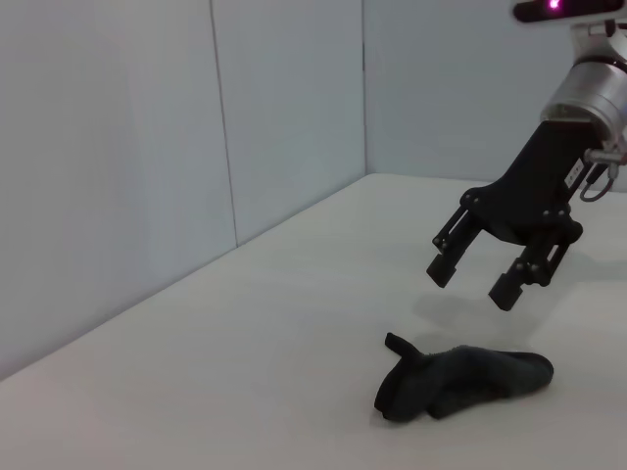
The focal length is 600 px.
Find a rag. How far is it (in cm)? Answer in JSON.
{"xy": [460, 380], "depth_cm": 44.1}
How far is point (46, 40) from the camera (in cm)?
50.6
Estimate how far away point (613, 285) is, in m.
0.623
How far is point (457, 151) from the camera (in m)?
0.981
